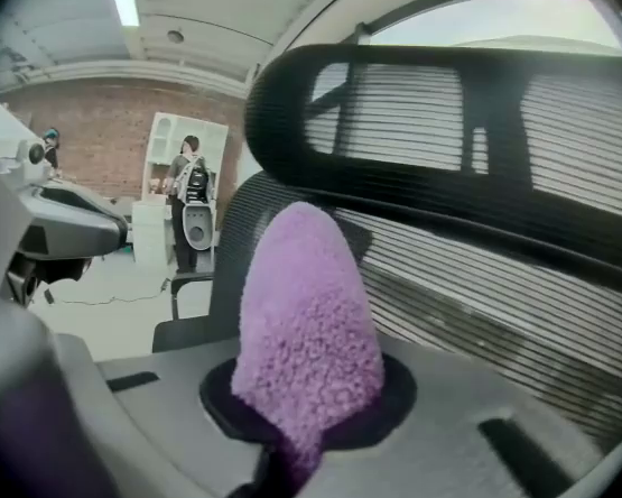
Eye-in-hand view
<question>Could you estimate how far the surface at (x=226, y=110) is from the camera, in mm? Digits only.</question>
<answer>2016</answer>
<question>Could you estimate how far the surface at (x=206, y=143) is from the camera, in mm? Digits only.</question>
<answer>1868</answer>
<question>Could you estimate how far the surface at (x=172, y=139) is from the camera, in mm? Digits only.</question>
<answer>1579</answer>
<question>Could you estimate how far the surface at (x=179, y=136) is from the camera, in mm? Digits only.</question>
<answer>1634</answer>
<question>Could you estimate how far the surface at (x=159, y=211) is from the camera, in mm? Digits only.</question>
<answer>1502</answer>
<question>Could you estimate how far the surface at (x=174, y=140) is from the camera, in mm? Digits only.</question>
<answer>1611</answer>
